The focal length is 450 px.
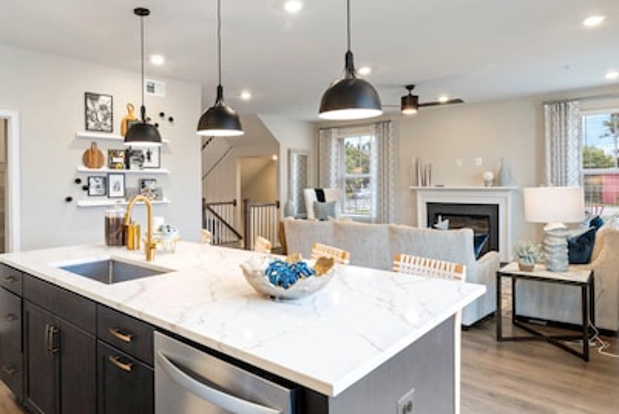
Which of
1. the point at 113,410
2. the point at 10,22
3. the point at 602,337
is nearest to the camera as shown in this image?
the point at 113,410

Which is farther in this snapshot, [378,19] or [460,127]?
[460,127]

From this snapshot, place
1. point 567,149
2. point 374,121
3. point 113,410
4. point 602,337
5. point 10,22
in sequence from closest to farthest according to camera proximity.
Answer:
point 113,410 < point 10,22 < point 602,337 < point 567,149 < point 374,121

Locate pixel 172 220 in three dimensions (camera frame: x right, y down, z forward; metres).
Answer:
(-1.70, 0.16, 5.29)

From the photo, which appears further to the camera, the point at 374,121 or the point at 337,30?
the point at 374,121

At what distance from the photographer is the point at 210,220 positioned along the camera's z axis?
8.64 meters

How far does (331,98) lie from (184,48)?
263 centimetres

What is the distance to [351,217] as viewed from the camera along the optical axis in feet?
30.3

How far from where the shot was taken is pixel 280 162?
8814 mm

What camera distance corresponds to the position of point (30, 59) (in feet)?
12.8

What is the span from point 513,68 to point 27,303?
5536 millimetres

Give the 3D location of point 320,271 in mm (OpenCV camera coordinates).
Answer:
(31, 249, 1788)

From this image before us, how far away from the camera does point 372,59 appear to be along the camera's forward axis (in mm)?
4874

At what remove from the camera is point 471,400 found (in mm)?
2908

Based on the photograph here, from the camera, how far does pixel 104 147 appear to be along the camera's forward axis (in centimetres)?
457

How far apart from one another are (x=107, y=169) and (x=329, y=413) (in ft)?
13.8

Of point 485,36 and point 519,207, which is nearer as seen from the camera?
point 485,36

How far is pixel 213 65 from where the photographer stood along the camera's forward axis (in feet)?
15.7

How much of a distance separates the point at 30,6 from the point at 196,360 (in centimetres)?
307

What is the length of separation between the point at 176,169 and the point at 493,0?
367 cm

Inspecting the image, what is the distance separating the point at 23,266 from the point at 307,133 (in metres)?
7.62

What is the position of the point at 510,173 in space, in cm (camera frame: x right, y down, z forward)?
(308, -54, 754)

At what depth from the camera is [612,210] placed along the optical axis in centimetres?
690
